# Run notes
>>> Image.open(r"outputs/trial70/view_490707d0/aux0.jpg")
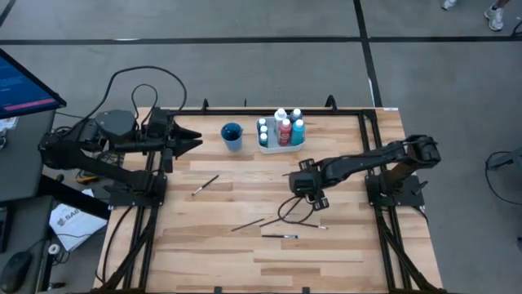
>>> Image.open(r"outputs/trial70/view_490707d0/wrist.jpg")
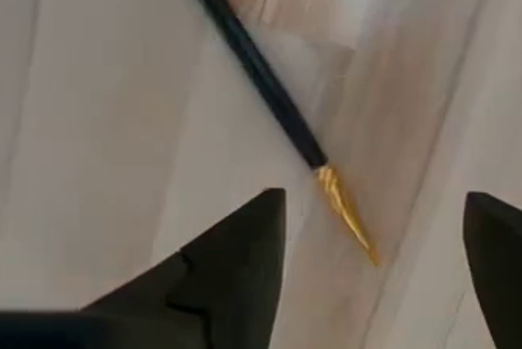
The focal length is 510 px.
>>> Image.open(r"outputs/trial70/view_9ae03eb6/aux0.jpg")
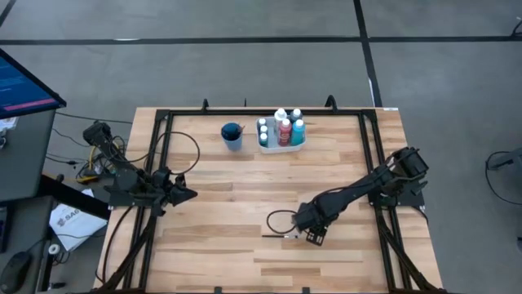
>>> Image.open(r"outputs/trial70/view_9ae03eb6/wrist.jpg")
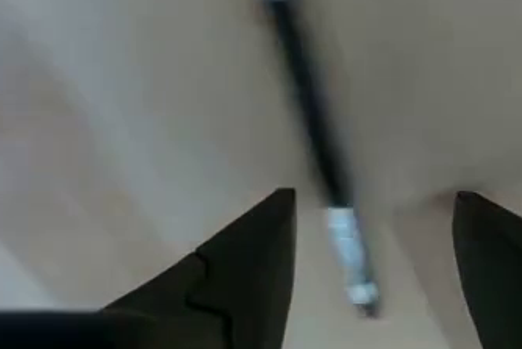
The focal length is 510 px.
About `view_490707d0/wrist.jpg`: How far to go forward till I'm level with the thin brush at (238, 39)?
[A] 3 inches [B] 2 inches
[B] 2 inches
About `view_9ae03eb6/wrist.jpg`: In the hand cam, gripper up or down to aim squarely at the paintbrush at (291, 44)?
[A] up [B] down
[A] up
